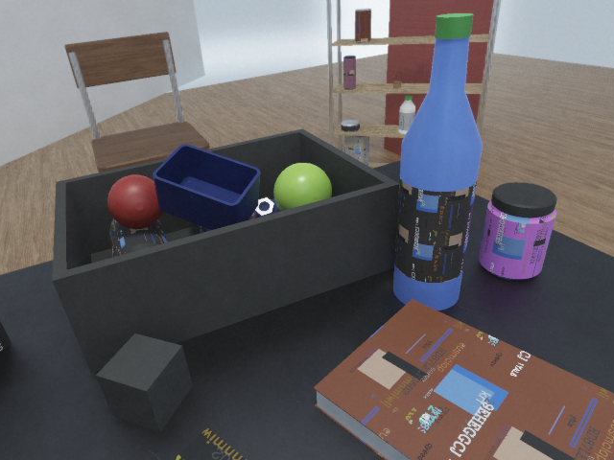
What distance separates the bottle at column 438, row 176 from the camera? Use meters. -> 0.429 meters
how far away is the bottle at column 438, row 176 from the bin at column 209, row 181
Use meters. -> 0.283 meters
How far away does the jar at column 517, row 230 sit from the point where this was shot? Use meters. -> 0.515 meters
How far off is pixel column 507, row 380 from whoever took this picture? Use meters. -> 0.394 meters
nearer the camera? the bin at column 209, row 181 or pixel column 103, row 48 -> the bin at column 209, row 181
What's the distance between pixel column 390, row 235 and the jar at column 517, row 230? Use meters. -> 0.140 meters
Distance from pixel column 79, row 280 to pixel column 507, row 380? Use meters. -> 0.394 meters
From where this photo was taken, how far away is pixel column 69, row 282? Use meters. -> 0.397 meters
